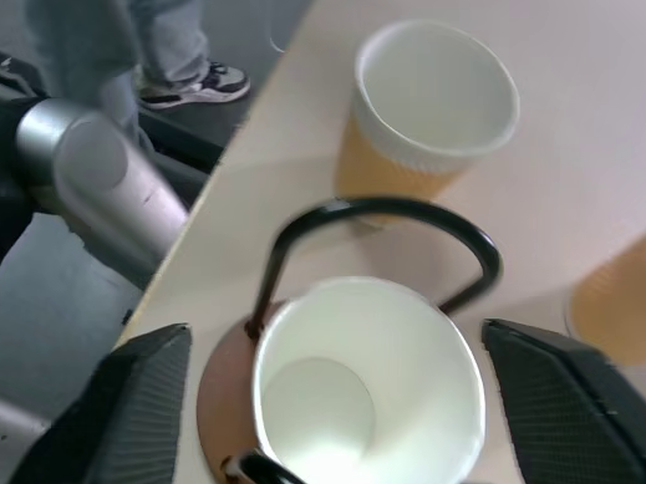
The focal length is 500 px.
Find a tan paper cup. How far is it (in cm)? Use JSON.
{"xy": [435, 105], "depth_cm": 25.7}
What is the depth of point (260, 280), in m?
0.26
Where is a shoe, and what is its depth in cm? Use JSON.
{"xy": [224, 83], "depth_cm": 128.4}
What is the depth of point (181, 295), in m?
0.25
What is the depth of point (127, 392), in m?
0.07
